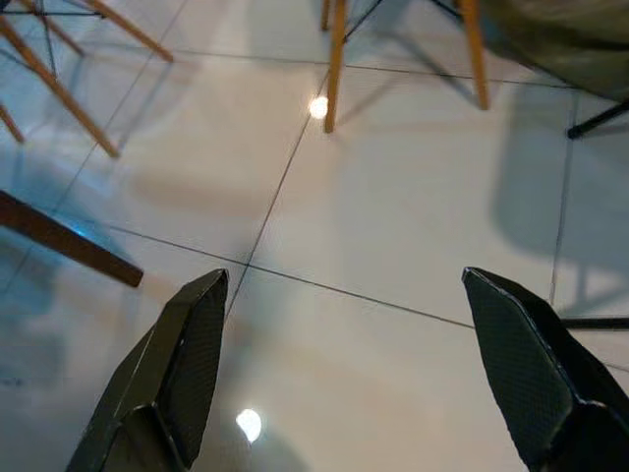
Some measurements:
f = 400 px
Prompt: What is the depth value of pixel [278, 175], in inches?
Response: 33.4in.

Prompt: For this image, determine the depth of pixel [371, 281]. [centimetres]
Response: 73.9cm.

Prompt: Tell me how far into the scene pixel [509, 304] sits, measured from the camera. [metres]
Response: 0.088m.

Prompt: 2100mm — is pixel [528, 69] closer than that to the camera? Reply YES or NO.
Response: YES.

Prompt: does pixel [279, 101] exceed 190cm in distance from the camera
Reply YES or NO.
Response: NO.

